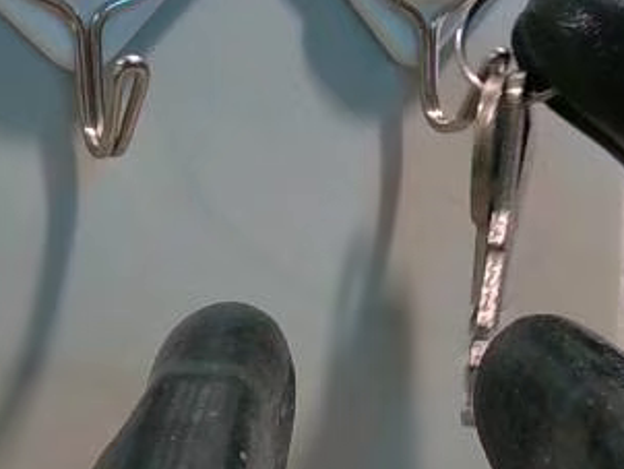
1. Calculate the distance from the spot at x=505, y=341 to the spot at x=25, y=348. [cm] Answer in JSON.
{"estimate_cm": 7.1}
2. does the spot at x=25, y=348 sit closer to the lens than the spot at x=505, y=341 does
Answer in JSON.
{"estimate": false}
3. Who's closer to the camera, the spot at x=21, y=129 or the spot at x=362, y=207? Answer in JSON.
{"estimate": "spot at x=21, y=129"}
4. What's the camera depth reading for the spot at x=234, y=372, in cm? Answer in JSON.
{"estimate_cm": 8.1}
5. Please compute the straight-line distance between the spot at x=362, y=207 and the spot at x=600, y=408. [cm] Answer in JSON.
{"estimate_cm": 8.2}
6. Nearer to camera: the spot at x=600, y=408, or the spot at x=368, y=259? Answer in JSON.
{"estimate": "spot at x=600, y=408"}
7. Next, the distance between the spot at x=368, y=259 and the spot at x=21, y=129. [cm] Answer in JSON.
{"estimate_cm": 6.4}
